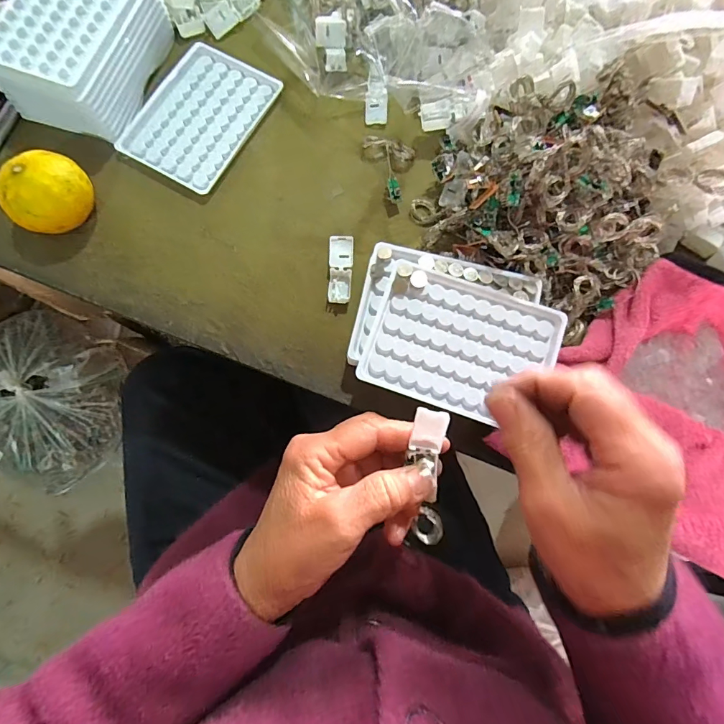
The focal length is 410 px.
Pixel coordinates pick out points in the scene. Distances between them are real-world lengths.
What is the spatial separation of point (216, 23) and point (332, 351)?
0.328 m

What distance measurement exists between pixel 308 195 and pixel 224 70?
5.78 inches

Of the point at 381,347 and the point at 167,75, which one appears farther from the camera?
the point at 167,75

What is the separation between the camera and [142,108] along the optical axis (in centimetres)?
36.8

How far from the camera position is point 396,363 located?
287 millimetres

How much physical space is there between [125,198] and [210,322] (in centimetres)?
13.7

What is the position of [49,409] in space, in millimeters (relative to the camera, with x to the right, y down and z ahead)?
(-631, 96, 824)

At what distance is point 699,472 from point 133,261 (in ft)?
1.548

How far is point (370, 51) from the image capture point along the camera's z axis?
360 millimetres

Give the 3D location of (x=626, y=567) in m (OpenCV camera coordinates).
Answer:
(0.116, 0.090, 0.179)

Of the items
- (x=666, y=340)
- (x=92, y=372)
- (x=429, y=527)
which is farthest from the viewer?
(x=92, y=372)

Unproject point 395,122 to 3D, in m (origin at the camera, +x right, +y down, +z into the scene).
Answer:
(0.030, -0.214, 0.365)

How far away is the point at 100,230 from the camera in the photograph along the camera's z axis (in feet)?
1.125

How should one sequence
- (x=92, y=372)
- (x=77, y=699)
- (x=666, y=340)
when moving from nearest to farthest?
(x=77, y=699) → (x=666, y=340) → (x=92, y=372)

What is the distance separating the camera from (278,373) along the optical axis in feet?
1.045

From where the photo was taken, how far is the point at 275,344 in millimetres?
324

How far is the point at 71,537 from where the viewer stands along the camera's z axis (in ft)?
3.116

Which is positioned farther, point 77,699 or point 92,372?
point 92,372

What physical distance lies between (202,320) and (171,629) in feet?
0.684

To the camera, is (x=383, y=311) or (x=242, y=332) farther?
(x=242, y=332)

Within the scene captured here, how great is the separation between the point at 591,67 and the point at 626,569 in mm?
341

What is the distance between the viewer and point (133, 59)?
346 mm

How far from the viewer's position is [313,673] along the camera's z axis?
0.778 feet
